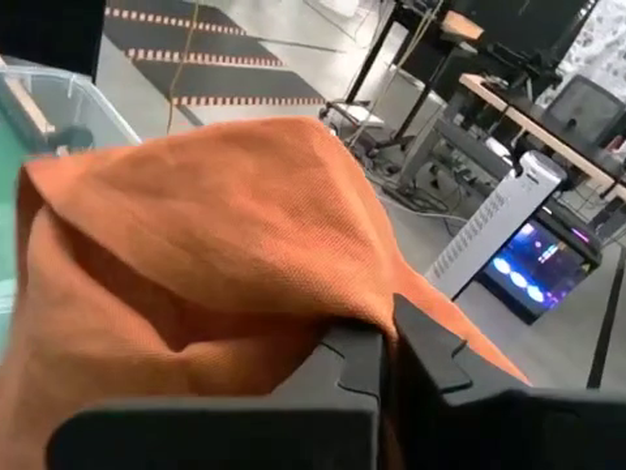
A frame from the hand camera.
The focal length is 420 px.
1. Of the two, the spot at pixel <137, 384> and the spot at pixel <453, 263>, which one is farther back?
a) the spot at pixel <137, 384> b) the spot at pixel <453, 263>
b
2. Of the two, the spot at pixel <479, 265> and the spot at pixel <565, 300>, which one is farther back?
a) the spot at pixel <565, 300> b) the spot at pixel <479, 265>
a
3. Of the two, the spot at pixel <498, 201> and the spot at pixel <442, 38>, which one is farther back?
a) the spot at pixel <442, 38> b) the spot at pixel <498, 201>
a
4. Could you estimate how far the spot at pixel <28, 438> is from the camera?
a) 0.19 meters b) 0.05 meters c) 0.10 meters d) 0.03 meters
c
